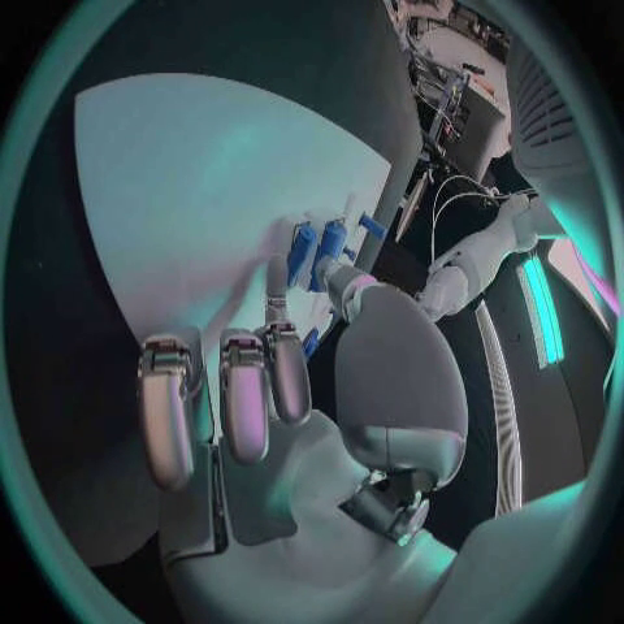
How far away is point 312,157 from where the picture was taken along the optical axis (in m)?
0.113

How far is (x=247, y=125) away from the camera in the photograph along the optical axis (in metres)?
0.065

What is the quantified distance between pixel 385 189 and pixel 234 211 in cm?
34.2

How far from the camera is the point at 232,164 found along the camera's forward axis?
0.071 m

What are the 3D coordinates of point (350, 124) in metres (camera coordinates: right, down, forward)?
(0.040, -0.140, 0.123)

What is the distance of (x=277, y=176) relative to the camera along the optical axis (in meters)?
0.099

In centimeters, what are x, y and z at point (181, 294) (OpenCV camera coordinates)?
(-7.1, -0.8, 8.3)

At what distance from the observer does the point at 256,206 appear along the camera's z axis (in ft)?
0.325

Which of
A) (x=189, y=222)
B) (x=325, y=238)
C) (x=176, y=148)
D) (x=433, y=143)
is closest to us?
(x=176, y=148)

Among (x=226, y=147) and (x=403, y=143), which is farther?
(x=403, y=143)

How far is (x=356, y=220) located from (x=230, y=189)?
216 millimetres

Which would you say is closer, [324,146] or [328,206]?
[324,146]

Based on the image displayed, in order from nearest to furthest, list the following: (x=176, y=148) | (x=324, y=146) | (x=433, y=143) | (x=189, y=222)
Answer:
(x=176, y=148) < (x=189, y=222) < (x=324, y=146) < (x=433, y=143)

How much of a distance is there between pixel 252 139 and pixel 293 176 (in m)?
0.042

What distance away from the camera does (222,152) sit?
64mm

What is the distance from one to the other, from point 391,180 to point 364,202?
0.161 m

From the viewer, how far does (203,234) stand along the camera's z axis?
79 millimetres

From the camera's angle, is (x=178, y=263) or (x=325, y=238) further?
(x=325, y=238)

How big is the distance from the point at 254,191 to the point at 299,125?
0.048 m

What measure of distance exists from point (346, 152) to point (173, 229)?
15.9 centimetres

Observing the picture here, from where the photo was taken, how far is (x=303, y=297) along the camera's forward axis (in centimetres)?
23.2

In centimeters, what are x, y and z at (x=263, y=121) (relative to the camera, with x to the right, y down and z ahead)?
(-2.3, -8.1, 7.0)

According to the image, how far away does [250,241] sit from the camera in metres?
0.110
